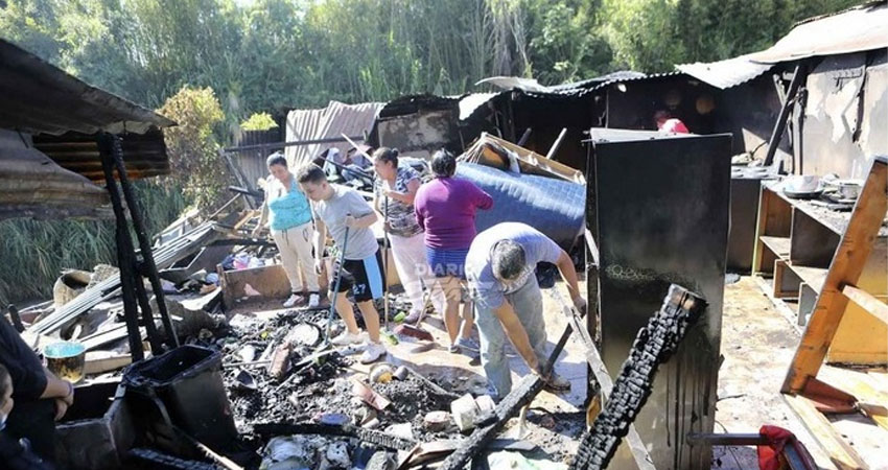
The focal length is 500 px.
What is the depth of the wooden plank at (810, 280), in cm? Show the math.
Edge pixels: (788, 265), (828, 270)
Real span ~ 37.3 cm
Span in the image = sqrt((828 - 788)**2 + (270 - 265)**2) = 40 px
Depth = focal length * real span / span in the image = 500 * 37.3 / 40 = 466.2 cm
